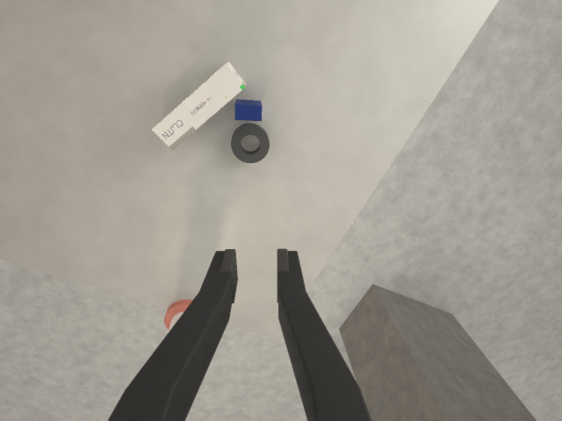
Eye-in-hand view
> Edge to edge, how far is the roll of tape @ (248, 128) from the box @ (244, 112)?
About 0.6 inches
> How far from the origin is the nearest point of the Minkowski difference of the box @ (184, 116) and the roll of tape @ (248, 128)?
About 1.7 inches
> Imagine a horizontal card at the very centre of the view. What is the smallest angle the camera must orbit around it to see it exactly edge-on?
About 63°
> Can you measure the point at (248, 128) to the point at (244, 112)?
About 2.0 inches
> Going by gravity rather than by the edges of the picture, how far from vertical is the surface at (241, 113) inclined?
About 90°
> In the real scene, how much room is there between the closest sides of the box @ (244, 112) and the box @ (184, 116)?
About 0.3 inches
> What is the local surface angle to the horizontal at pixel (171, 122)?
About 0°
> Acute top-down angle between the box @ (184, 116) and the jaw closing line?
About 38°
